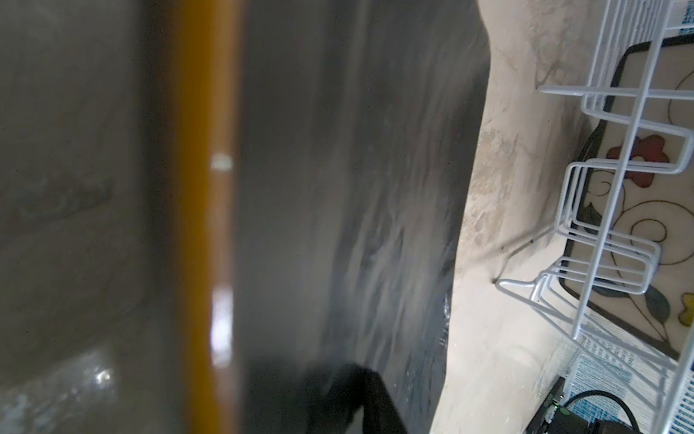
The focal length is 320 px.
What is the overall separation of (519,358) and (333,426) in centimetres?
44.0

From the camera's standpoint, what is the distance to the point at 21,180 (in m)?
0.064

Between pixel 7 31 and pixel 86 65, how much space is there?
1.3 cm

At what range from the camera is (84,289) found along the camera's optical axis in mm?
79

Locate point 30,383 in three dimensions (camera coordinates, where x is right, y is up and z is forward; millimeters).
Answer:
(-79, -39, 76)

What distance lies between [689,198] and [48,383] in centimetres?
38.6

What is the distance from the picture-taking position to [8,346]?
0.233 ft

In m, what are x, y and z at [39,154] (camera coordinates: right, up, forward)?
(-0.067, 0.013, 0.065)

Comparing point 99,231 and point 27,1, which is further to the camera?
point 99,231

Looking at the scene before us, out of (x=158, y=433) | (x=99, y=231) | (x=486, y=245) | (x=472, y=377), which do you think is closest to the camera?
(x=99, y=231)

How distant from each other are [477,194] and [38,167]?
22.1 cm

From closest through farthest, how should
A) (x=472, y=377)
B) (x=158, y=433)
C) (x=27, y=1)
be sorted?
(x=27, y=1) < (x=158, y=433) < (x=472, y=377)

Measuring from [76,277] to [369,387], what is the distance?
3.08 inches

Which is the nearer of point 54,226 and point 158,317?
point 54,226

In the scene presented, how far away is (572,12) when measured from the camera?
257 millimetres

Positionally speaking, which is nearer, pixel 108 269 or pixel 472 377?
pixel 108 269

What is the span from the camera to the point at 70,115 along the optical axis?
0.220 ft

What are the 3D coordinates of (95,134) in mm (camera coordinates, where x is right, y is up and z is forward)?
(-60, 18, 71)

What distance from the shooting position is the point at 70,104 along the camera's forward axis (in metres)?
0.066

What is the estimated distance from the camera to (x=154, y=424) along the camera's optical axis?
4.04 inches

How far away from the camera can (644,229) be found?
283 mm

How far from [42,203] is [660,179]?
0.380 meters

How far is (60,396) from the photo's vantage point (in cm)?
8.2
